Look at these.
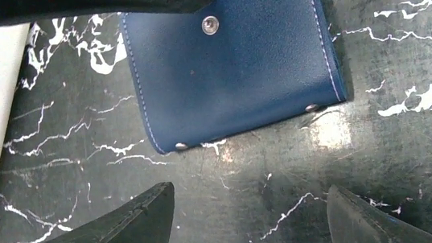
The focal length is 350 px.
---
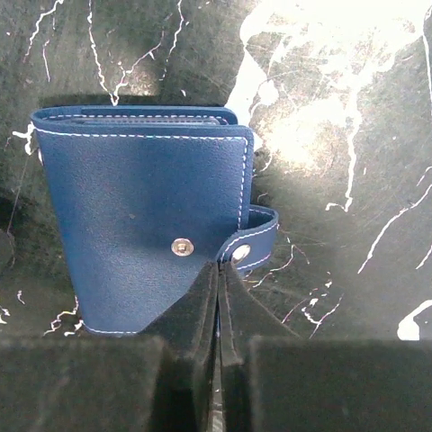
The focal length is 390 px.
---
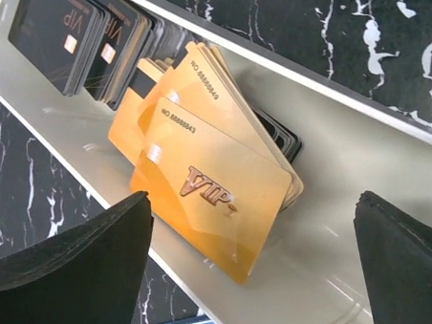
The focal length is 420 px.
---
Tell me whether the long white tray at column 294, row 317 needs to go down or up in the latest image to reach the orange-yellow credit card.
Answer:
up
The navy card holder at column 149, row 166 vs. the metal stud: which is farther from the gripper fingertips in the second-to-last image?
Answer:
navy card holder
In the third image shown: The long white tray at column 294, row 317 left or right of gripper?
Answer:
right
